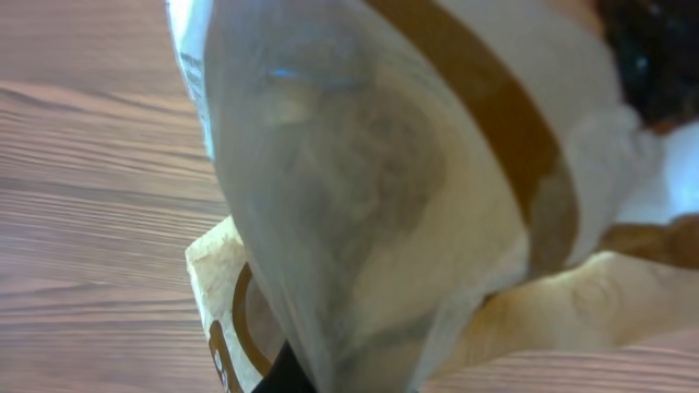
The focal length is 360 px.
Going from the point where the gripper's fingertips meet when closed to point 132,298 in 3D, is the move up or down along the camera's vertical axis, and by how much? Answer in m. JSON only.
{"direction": "down", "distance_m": 0.055}

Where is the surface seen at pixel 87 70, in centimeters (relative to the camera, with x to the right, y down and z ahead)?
(-17.1, -8.2, 23.2)

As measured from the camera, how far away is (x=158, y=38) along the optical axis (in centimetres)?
22.3

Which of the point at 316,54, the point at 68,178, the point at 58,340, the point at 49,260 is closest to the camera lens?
the point at 316,54

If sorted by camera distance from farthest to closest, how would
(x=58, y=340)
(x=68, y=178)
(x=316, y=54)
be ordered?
1. (x=58, y=340)
2. (x=68, y=178)
3. (x=316, y=54)

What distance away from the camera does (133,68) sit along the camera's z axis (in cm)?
23.1

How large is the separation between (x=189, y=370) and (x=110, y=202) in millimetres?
176

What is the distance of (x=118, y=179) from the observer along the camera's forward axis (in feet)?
0.858

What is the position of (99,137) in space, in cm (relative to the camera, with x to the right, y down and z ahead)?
(-17.5, -4.1, 25.0)

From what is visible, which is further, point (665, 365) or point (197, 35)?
point (665, 365)

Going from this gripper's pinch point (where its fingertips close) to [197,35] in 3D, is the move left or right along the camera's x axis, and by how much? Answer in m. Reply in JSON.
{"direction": "left", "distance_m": 0.092}

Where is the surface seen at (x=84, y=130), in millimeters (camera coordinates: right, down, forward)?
(-185, -46, 248)

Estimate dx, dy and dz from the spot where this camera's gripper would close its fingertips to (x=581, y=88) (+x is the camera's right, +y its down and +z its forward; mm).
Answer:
(146, -101, 123)

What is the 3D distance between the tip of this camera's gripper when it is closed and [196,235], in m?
0.216

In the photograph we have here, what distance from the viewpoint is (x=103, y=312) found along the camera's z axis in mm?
312

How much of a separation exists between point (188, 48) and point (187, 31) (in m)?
0.010

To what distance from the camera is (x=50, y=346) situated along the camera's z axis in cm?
33.1

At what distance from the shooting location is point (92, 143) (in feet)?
0.827

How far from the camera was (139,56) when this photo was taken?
228mm

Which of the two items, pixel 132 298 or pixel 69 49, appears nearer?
pixel 69 49

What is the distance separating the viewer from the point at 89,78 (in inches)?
9.22

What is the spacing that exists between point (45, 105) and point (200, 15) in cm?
13.2

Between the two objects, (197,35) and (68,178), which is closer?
(197,35)

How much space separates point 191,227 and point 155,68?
0.383 feet

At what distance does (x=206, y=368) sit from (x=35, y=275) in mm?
167

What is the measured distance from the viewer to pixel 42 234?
0.283 meters

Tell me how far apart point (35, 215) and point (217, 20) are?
0.714 ft
